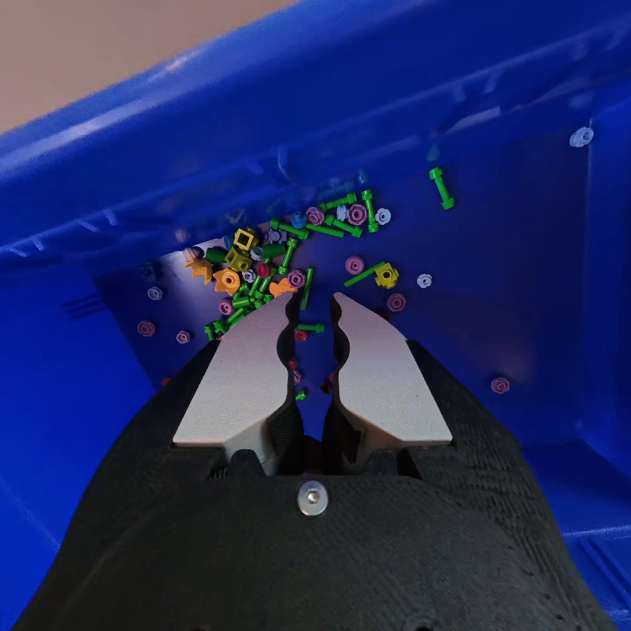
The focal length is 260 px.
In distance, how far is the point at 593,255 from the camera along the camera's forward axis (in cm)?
13.1

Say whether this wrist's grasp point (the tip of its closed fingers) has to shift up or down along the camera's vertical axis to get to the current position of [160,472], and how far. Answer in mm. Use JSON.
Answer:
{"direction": "down", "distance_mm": 43}

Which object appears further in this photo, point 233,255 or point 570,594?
point 233,255

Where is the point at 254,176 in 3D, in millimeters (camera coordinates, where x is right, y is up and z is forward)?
(-16, 37, 71)

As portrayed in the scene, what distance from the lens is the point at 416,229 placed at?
13.4 centimetres

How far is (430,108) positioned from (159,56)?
0.13 m

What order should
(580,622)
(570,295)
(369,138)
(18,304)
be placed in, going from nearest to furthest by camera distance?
1. (580,622)
2. (369,138)
3. (18,304)
4. (570,295)

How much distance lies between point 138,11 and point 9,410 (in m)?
0.18

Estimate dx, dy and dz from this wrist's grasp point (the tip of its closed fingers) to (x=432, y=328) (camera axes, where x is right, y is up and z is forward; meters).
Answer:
(0.067, -0.017, 0.008)

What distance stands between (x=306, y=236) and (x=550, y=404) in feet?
0.59

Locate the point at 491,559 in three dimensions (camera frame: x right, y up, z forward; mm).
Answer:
(28, -39, 42)

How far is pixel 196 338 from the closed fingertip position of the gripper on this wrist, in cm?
7.8

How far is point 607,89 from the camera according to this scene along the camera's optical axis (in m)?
0.08

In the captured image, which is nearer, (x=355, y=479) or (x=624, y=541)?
(x=355, y=479)

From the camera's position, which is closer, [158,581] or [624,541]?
[158,581]

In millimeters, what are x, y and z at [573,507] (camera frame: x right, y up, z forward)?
(139, -103, 143)

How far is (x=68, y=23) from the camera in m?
0.12

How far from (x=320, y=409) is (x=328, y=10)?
0.572 ft

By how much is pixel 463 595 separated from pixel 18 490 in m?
0.16

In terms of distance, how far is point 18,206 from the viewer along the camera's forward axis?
0.173 feet

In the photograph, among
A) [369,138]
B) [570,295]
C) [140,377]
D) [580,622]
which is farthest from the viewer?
[140,377]

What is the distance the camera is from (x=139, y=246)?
10.8 cm

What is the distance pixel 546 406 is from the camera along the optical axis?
6.42 inches

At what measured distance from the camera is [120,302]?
6.15 inches

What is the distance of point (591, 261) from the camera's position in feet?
0.44

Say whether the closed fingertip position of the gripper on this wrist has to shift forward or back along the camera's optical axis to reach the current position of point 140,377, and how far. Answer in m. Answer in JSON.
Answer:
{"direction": "forward", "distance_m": 0.026}

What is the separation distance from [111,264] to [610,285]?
0.24 m
